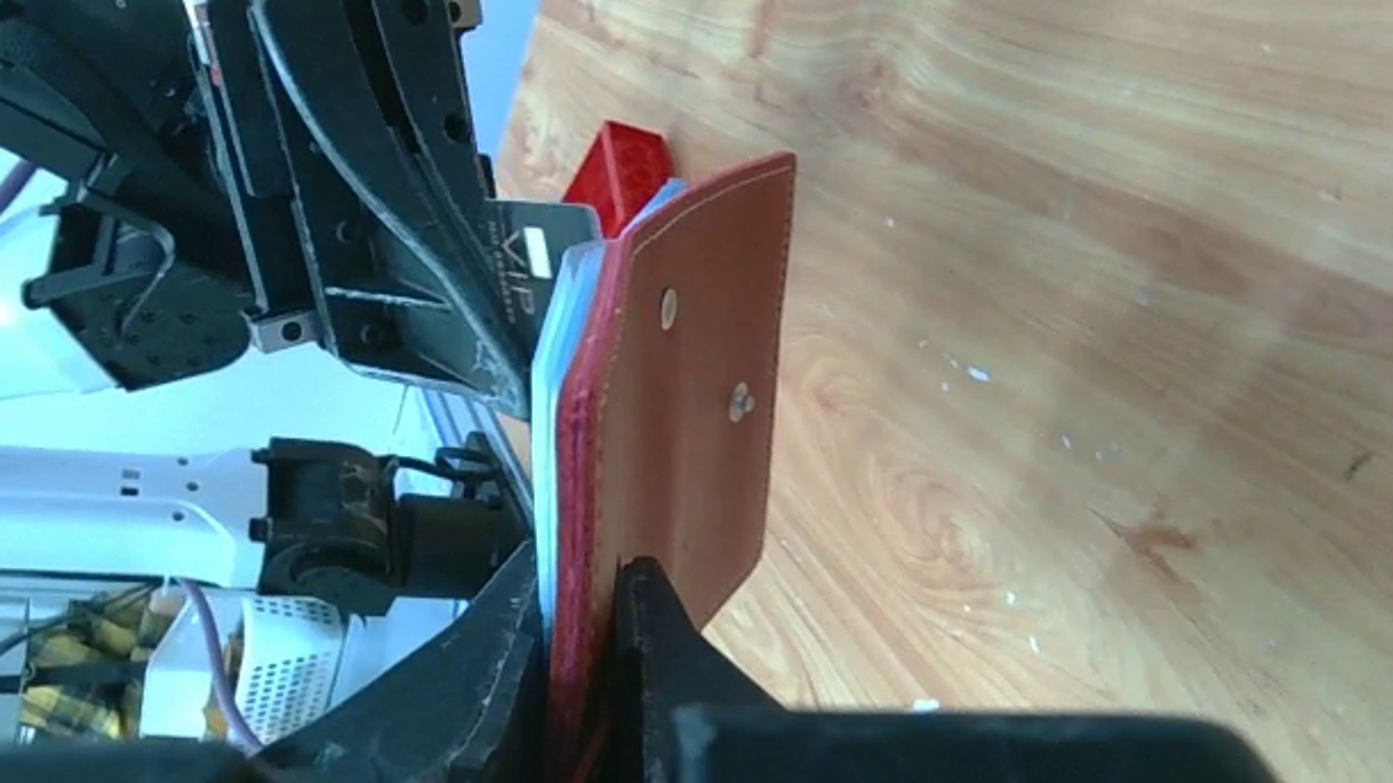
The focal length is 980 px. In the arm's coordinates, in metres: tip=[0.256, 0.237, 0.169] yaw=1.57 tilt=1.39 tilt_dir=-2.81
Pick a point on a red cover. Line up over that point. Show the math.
Red cover: at (670, 384)
Spot straight below the gripper: (1201, 626)
Gap right in the image ≈ 0.011 m, after correcting for the viewing angle (in raw pixels, the point is left of the landing spot)
Gap up in the image ≈ 0.027 m
Image right, in the arm's axes = (cos(yaw), sin(yaw)) = (cos(1.57), sin(1.57)) = (0.001, 1.000)
Image up, in the arm's axes = (-sin(yaw), cos(yaw)) = (-1.000, 0.001)
Move = gap right × image right + gap up × image up = 0.011 × (0.001, 1.000) + 0.027 × (-1.000, 0.001) = (-0.027, 0.011) m
Target = tip + move = (0.256, 0.237) + (-0.027, 0.011) = (0.229, 0.248) m
Distance to move = √((-0.027)² + 0.011²) = 0.029 m
Lined up before moving (within 0.02 m)? 0.029 ≥ 0.02, so no
